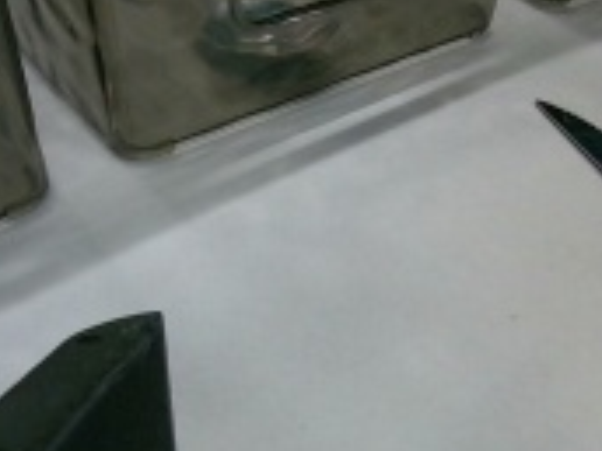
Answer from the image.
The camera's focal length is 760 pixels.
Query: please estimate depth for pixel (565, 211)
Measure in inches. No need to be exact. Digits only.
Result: 8
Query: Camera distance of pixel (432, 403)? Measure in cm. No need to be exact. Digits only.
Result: 16
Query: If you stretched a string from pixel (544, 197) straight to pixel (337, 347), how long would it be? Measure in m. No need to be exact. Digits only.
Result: 0.08
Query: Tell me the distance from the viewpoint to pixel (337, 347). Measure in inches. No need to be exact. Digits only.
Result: 7
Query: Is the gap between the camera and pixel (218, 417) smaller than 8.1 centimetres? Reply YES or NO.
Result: NO.
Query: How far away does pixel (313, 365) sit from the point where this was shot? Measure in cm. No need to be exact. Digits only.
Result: 17
